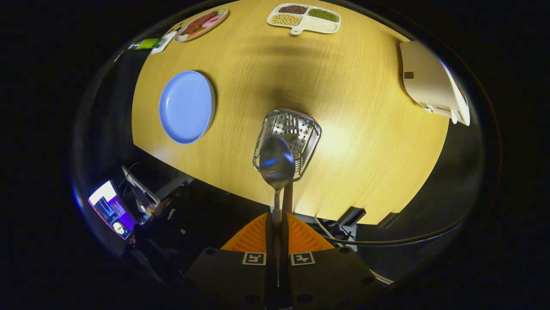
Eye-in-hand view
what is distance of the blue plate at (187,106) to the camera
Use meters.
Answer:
0.270 m
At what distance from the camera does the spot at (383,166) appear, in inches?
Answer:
9.8 in
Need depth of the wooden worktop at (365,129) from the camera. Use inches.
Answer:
8.9 in
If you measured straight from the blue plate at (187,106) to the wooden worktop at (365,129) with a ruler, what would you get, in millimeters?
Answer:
403 mm
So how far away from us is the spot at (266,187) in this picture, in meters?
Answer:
0.327 m
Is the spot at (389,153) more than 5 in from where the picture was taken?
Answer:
yes
